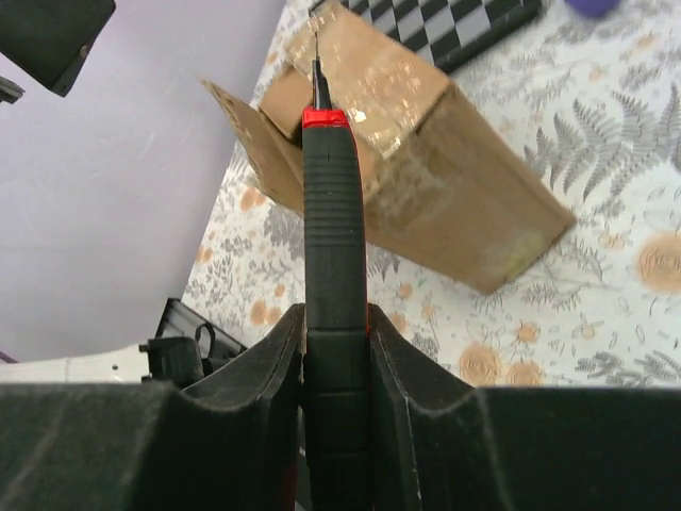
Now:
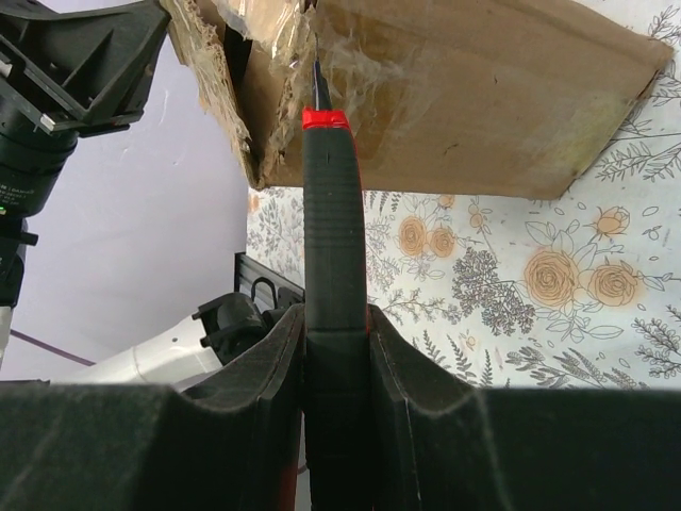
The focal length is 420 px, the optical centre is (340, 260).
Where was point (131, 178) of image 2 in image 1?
[91, 200]
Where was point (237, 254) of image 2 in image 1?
[170, 300]
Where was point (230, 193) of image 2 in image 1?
[181, 239]
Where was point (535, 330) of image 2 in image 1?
hidden
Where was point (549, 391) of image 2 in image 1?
on the gripper
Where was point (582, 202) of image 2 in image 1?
[509, 314]
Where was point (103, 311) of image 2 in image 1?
[10, 326]
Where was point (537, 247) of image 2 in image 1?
[472, 341]
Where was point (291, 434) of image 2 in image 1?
on the gripper
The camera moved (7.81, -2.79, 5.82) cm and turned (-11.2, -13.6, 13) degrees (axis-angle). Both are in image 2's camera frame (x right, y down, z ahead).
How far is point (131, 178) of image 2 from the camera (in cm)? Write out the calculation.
In image 1: (91, 200)
Lens distortion: small
Without the rotation = (91, 200) rotated by (11.2, 13.6, -13) degrees = (190, 168)
Shift in x = 190 - 131 = 59 px
Pixels from centre = 190 - 340 = -150 px
Depth = (focal length * move right - pixels from centre * move ahead) / shift = (420 * 7.81 - (-150) * 5.82) / 59 = (3280.2 - (-873)) / 59 = 4153.2 / 59 = 70.4 cm
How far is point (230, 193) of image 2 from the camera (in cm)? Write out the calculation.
In image 1: (181, 239)
Lens distortion: small
Without the rotation = (181, 239) rotated by (11.2, 13.6, -13) degrees = (275, 183)
Shift in x = 275 - 230 = 45 px
Pixels from centre = 275 - 340 = -65 px
Depth = (focal length * move right - pixels from centre * move ahead) / shift = (420 * 7.81 - (-65) * 5.82) / 45 = (3280.2 - (-378.3)) / 45 = 3658.5 / 45 = 81.3 cm
